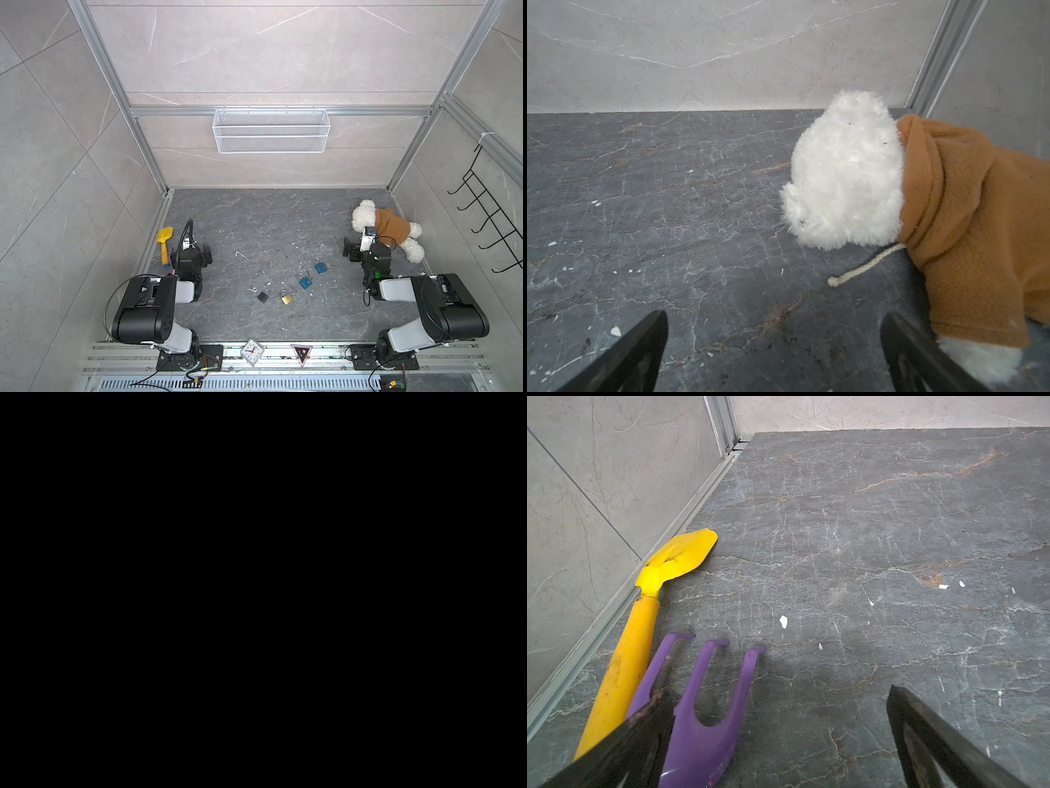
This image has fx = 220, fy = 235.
Seen from the camera, the purple toy rake at (699, 749) lies at a depth of 121 millimetres.
The camera depth at the spot at (997, 648) is 150 millimetres.
In the comparison between the spot at (961, 699) and the yellow toy shovel at (645, 613), the closer to the camera is the spot at (961, 699).
